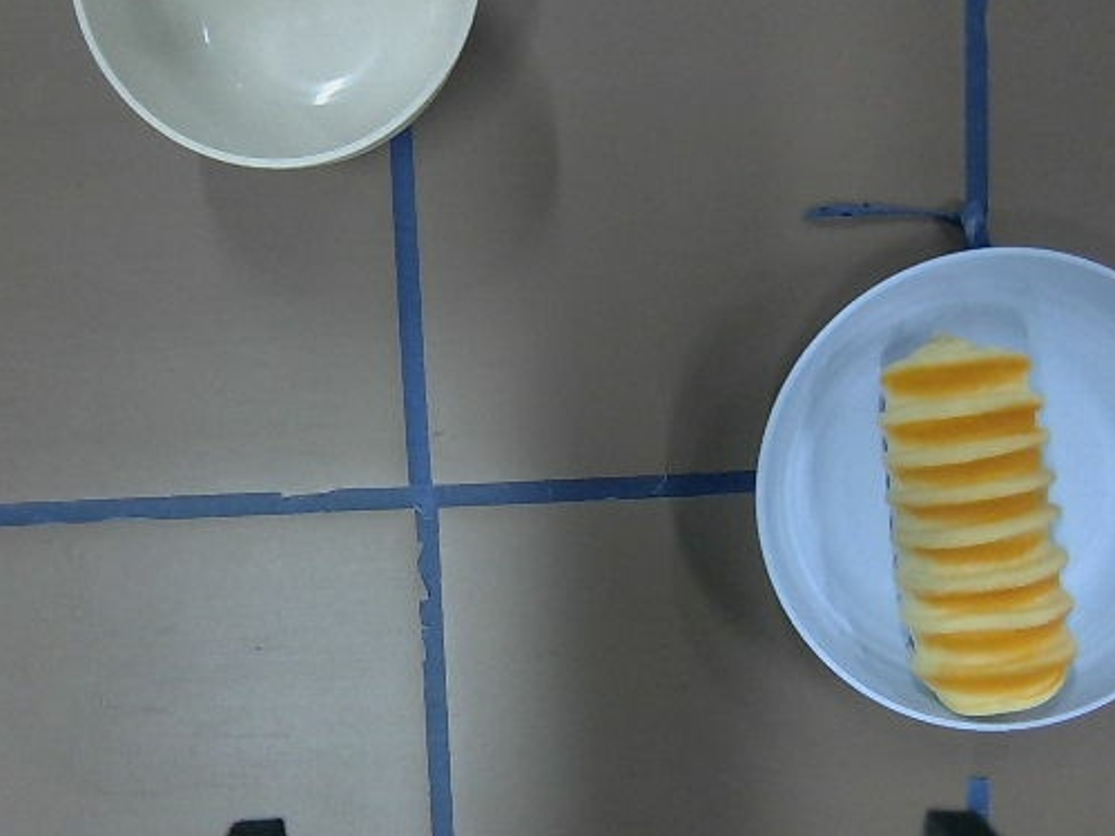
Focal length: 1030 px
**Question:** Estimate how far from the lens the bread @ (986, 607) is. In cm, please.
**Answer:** 41.0 cm

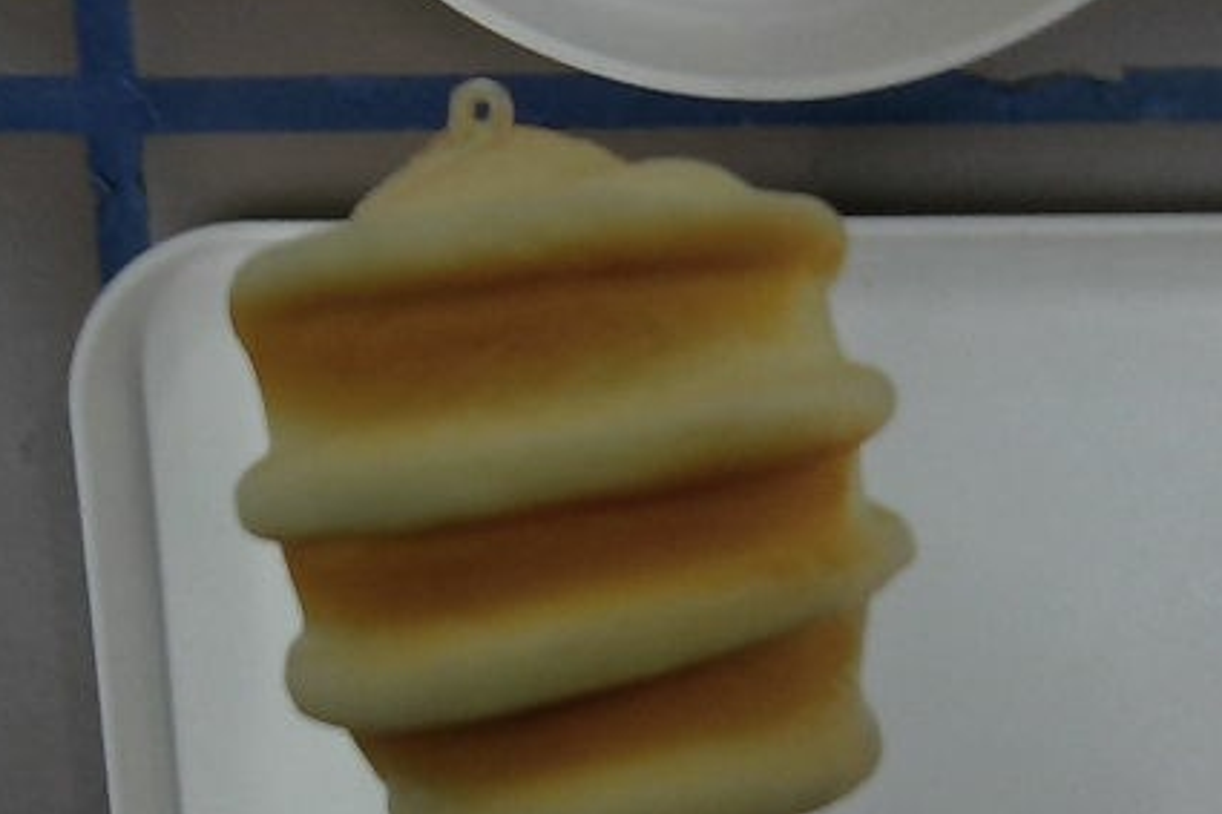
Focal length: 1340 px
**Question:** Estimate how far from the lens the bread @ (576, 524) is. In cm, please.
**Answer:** 11.3 cm

